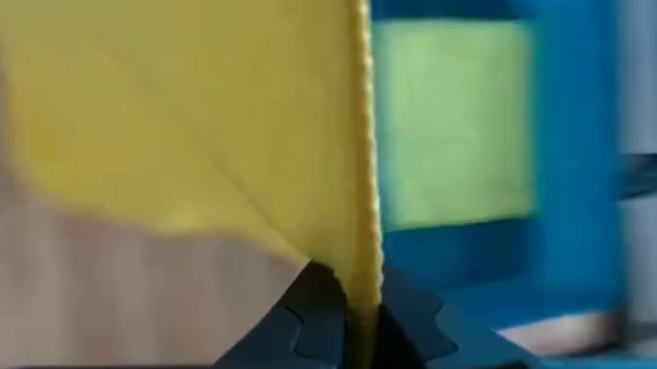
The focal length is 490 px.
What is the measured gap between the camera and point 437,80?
1.245 feet

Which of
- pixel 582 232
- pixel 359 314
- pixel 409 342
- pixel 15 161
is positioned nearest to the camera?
pixel 409 342

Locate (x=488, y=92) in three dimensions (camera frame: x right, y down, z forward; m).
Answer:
(0.127, -0.073, 0.394)

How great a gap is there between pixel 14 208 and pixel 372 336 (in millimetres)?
285

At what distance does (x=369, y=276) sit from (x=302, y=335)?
2.2cm

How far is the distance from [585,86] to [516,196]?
4.57 inches

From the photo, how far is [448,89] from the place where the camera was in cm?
38.3

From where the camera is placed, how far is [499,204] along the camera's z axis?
40.9 centimetres

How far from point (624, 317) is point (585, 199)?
121 millimetres

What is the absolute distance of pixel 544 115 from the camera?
1.371 ft

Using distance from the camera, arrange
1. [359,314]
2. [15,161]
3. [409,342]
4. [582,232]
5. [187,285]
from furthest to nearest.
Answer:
1. [582,232]
2. [187,285]
3. [15,161]
4. [359,314]
5. [409,342]

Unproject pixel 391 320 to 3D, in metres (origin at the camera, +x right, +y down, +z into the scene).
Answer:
(0.009, 0.020, 0.072)

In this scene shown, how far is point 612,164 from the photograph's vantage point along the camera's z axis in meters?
0.447

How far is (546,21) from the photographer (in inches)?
16.11

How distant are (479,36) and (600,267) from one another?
0.231 metres

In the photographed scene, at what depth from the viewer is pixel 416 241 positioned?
0.388 meters

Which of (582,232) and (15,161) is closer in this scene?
(15,161)

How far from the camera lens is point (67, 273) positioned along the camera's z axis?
0.974 ft

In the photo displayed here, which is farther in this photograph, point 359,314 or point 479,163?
point 479,163

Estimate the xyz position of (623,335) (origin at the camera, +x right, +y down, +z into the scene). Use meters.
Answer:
(0.271, 0.139, 0.465)

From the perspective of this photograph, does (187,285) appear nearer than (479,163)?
Yes

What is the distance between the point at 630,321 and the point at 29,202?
0.509 metres

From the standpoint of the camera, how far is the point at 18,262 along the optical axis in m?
0.286
